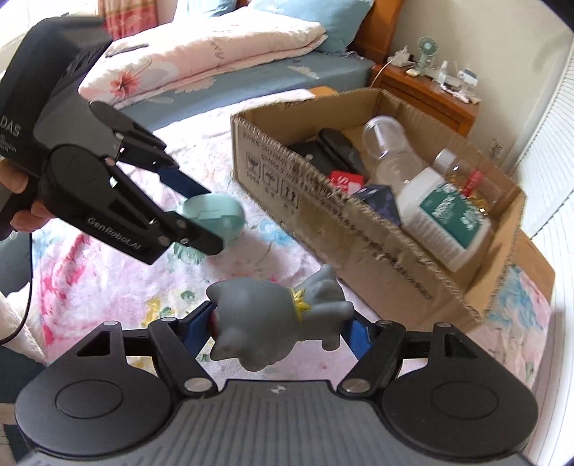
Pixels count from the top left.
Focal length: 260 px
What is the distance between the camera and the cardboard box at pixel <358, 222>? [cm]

Around 16.1 cm

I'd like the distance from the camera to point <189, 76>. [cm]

Around 64.0 cm

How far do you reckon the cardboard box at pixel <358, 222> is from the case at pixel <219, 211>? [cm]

Around 10.8 cm

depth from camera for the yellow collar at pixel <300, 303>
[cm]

Around 12.5 cm

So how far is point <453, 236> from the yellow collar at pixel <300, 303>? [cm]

Around 14.6 cm

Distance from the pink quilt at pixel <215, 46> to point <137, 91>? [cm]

Around 28.7 cm

